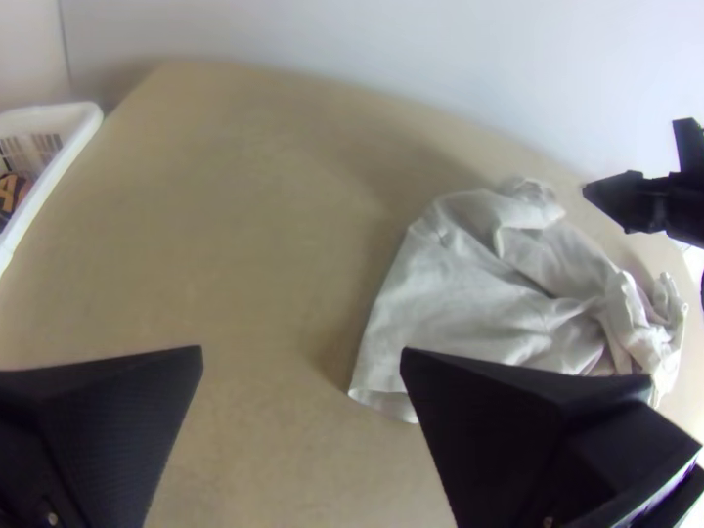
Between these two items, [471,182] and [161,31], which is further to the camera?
[161,31]

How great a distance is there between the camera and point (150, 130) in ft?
1.013

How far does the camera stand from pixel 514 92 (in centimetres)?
49.7

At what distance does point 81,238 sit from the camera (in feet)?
0.726

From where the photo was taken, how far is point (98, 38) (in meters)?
0.431

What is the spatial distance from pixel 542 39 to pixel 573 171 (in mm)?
306

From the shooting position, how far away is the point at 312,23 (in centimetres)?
44.2

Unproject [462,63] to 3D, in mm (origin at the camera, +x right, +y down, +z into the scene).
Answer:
(198, -331, 471)

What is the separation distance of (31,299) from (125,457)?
24.4cm

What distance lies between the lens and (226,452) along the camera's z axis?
177mm

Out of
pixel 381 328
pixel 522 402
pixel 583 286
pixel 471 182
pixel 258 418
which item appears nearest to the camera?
pixel 522 402

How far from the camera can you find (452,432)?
77 millimetres

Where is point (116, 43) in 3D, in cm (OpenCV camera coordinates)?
(-45.2, -46.1, 44.9)

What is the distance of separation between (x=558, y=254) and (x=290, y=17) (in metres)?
0.513

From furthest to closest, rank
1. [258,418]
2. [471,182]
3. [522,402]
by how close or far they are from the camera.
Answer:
[471,182] > [258,418] > [522,402]

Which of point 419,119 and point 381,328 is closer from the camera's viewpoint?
point 381,328

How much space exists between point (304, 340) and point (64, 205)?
0.864 ft

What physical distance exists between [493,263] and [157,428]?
28.5cm

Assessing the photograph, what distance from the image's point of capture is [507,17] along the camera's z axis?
1.263ft

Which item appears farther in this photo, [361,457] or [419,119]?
[419,119]

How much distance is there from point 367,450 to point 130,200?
11.22 inches

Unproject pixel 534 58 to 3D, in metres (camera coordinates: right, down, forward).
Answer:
(0.325, -0.343, 0.433)

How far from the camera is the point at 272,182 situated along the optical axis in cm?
30.3
